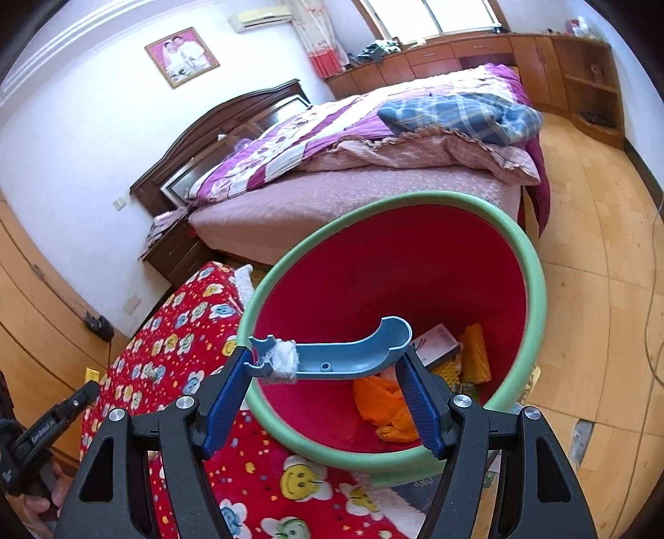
### Camera distance of the surface at column 451, row 296?
0.3 m

### Camera distance of the surface at column 118, row 316?
1.6 m

### Camera distance of the surface at column 230, row 132?
1.9 m

### Camera distance of the surface at column 255, row 85?
2.0 m

### Camera distance of the surface at column 123, row 312?
1.6 m

